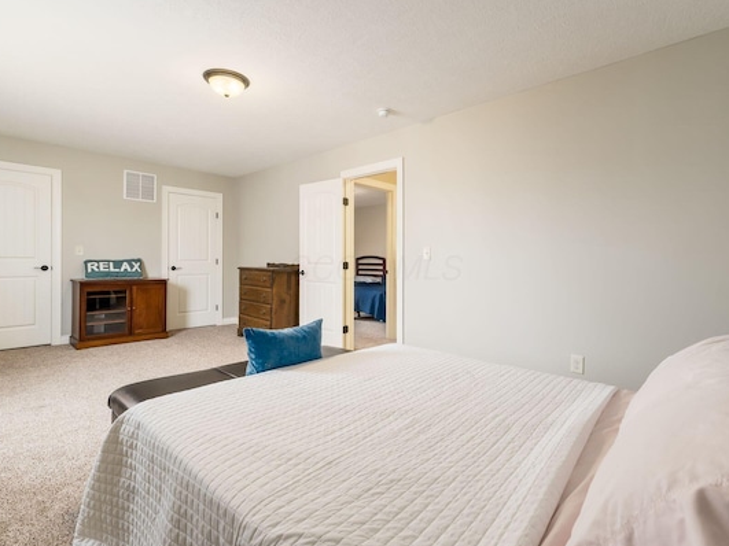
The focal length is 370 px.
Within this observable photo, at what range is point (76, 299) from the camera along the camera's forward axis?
4434mm

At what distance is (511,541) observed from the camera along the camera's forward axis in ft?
2.23

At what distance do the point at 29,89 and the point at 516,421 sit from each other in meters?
4.07

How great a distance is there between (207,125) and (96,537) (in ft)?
11.2

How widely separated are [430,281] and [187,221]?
12.9 ft

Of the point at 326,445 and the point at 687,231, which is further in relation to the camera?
the point at 687,231

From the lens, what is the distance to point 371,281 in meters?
7.23

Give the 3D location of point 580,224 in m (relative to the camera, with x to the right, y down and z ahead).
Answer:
(1.53, -0.35, 2.54)

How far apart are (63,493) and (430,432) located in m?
1.83

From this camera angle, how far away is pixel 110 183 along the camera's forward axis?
4819mm

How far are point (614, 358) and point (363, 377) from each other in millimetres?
1856

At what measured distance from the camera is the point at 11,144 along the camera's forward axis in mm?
4162

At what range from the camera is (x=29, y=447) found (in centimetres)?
217

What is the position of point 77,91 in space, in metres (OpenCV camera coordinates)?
(-2.25, -1.44, 2.93)

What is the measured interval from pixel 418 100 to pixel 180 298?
4.40m

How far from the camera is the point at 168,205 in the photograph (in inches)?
209

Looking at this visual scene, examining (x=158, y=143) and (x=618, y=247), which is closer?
(x=618, y=247)

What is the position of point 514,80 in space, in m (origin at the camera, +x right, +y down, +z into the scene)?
(1.10, -1.41, 2.61)

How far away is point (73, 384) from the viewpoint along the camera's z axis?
10.4 ft

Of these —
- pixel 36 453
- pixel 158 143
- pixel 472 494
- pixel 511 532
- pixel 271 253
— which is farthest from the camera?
pixel 271 253

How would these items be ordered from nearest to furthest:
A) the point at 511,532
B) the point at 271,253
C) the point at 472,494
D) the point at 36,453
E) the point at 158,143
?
the point at 511,532 < the point at 472,494 < the point at 36,453 < the point at 158,143 < the point at 271,253

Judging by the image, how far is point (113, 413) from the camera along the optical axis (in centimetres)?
176

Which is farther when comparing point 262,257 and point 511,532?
point 262,257
